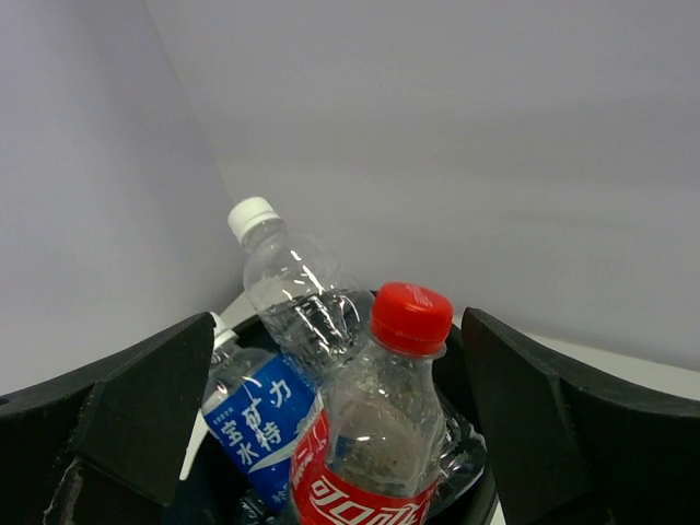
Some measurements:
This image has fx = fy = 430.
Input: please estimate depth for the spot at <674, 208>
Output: 15.1in.
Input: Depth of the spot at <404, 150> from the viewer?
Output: 19.7in.
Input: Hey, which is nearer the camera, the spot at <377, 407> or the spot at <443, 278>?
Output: The spot at <377, 407>.
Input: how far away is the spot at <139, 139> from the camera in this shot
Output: 22.9in.
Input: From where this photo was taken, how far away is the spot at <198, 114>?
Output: 25.6in.
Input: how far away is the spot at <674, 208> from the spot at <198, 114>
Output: 24.1in.
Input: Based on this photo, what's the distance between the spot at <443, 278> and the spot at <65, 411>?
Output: 21.4in.
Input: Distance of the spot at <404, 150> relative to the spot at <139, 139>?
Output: 14.2in.
